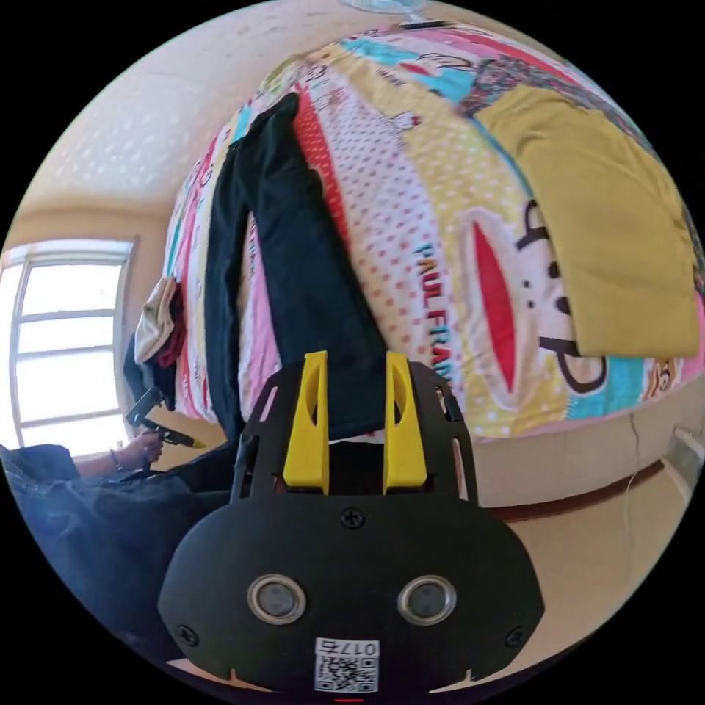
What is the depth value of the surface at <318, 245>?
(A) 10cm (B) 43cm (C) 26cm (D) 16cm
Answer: C
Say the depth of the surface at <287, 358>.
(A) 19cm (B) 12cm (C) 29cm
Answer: C
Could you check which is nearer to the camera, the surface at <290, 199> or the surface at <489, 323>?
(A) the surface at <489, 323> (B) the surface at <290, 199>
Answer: A
